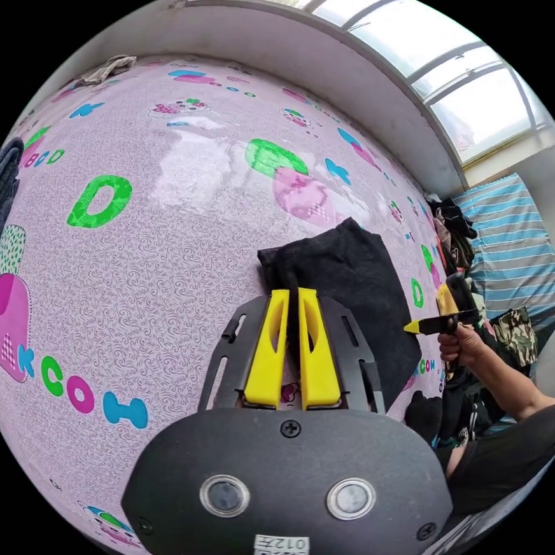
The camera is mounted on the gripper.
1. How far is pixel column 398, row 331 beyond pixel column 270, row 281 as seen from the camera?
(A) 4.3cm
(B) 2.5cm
A
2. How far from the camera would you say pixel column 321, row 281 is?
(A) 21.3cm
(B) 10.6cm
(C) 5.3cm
A
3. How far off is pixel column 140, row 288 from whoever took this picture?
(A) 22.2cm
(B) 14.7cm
B
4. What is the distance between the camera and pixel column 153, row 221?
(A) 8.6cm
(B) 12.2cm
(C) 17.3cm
C
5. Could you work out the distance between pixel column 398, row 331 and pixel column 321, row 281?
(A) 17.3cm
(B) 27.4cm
A
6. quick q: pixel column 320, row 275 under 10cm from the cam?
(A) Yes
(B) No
B
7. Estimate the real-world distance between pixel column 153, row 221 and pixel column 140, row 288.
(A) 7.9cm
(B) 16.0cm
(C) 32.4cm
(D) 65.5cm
A
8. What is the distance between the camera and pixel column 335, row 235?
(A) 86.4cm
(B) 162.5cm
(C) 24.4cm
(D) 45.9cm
C
